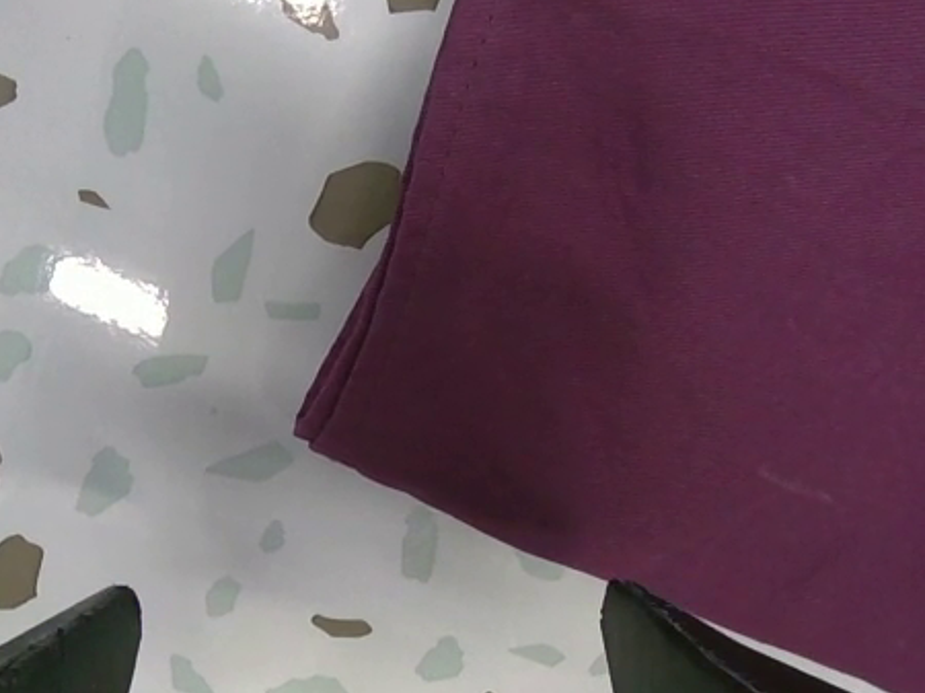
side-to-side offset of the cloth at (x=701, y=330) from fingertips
6.6 centimetres to the right.
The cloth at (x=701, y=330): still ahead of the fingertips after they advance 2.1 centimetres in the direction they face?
Yes.
